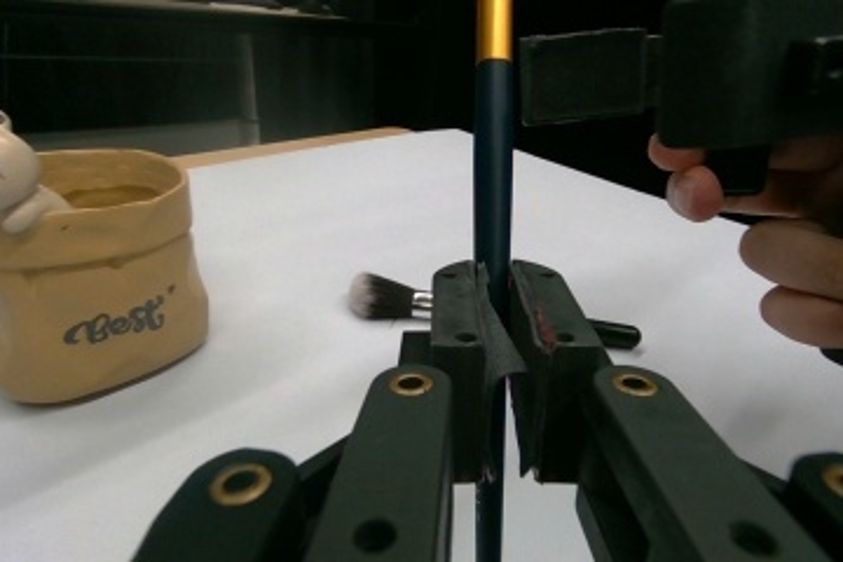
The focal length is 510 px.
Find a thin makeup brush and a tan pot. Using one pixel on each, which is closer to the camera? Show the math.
Thin makeup brush: pixel (385, 298), depth ≈ 25.9 cm
Tan pot: pixel (85, 307), depth ≈ 17.6 cm
Comparison: 17.6 < 25.9
Closer to the camera: tan pot
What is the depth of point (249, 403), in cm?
20.4
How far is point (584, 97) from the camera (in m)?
0.15
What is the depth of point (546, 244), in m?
0.37
